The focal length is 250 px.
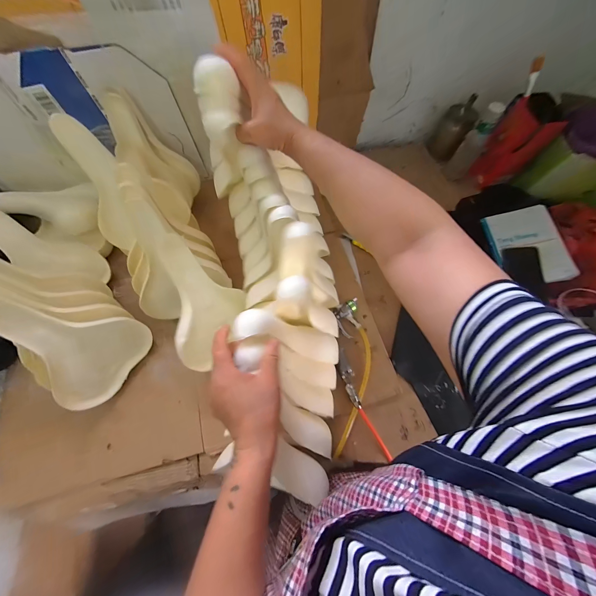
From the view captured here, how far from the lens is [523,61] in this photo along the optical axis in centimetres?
58.4

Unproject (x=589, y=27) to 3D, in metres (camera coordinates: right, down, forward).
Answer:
(0.799, -0.742, 0.687)

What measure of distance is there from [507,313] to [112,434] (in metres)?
0.695

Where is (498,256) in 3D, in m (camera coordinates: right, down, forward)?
(0.524, -0.107, 0.654)

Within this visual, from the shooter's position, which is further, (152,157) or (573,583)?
(152,157)

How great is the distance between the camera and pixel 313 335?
431 millimetres

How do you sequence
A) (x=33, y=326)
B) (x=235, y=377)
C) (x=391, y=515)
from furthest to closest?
(x=33, y=326) → (x=235, y=377) → (x=391, y=515)

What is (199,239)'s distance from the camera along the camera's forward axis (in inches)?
22.29

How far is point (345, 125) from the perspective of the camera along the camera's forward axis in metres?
0.686

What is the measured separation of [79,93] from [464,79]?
0.993 metres

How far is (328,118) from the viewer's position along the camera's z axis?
0.661 metres

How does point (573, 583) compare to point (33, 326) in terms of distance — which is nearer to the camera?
point (573, 583)

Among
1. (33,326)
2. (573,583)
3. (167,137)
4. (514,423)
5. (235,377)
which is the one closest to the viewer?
(573,583)

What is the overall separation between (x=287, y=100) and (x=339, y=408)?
0.619 metres

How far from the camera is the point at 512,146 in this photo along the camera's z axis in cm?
63.5

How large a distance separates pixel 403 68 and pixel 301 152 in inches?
22.25

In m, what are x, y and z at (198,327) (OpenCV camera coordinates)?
(-0.188, 0.057, 0.474)

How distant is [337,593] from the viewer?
0.583ft

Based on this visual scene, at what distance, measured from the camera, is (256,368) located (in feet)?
1.009

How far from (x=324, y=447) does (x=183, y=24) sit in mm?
818

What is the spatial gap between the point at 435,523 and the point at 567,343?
0.471ft

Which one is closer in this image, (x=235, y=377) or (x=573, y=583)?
(x=573, y=583)

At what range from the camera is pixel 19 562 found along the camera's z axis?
540mm
